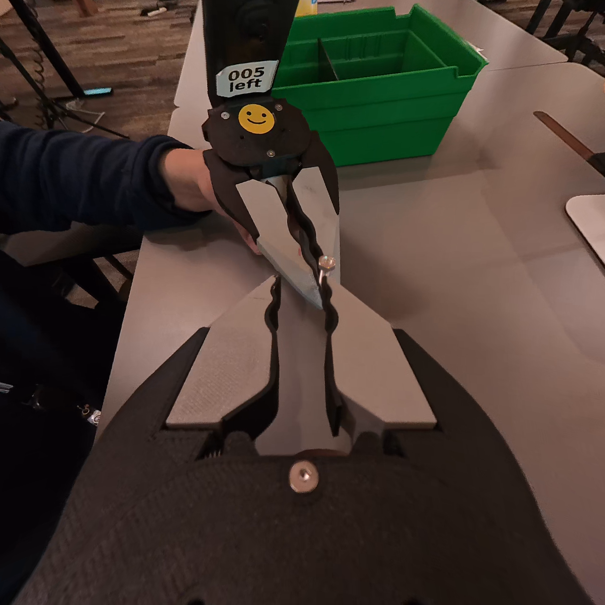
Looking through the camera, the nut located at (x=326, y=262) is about 158 millimeters away.
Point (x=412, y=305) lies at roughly 245 millimeters from the camera.
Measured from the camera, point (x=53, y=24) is 3187 millimeters away.
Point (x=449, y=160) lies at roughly 351 millimeters from the camera.
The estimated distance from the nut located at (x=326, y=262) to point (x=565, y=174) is 392 millimeters.
